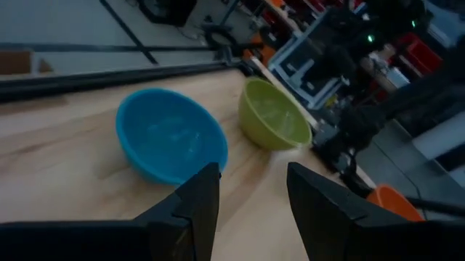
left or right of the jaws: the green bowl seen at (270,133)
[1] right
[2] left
[1]
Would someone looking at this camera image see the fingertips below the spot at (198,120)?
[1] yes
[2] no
[1]
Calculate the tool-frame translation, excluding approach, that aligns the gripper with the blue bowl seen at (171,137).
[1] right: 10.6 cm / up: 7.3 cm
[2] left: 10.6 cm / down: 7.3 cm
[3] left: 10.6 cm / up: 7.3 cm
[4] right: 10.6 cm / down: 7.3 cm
[2]
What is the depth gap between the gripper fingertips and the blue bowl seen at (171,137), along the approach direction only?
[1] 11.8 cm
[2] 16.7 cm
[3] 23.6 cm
[3]
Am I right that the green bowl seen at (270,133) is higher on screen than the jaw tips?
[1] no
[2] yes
[2]
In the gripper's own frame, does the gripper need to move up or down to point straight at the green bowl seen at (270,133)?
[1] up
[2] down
[2]
